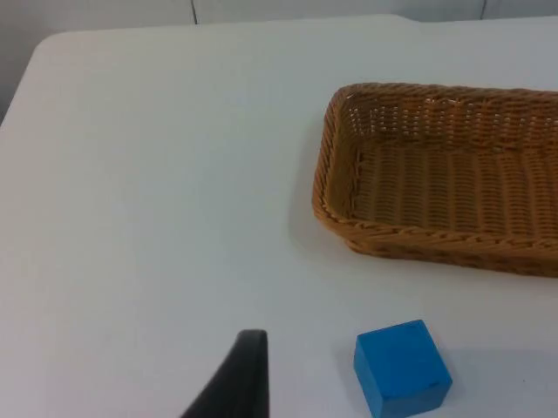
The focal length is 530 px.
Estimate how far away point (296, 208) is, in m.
0.523
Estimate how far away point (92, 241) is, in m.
0.505
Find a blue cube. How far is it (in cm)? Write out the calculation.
Pixel: (401, 368)
Endpoints: (359, 384), (441, 357)
Size in pixels = √((441 - 359)² + (384 - 357)²) = 86 px
True size ≈ 6.4 cm
Distance = focal length · true size / size in pixels = 530 · 6.4 / 86 = 39.4 cm
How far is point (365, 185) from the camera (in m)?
0.524
